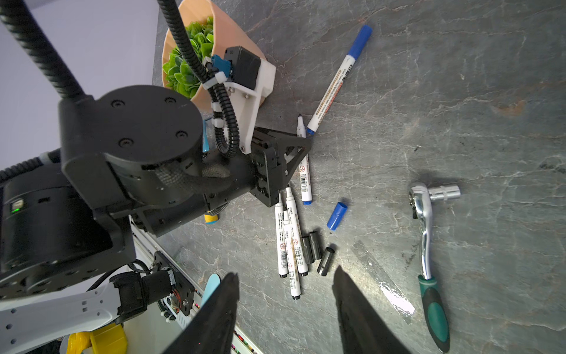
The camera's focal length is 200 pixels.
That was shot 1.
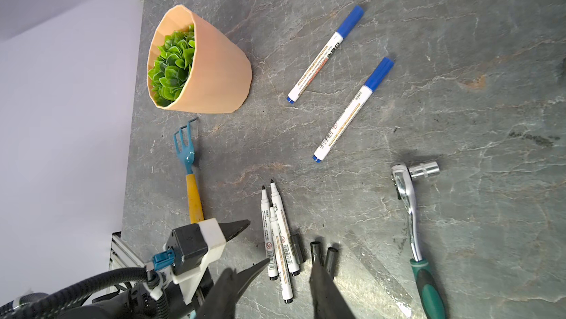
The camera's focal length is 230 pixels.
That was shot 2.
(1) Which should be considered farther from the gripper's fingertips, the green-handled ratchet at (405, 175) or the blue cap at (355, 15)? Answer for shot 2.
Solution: the blue cap
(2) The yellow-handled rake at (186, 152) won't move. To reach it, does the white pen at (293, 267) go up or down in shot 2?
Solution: up
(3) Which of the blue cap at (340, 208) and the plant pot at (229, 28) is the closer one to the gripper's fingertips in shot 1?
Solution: the blue cap
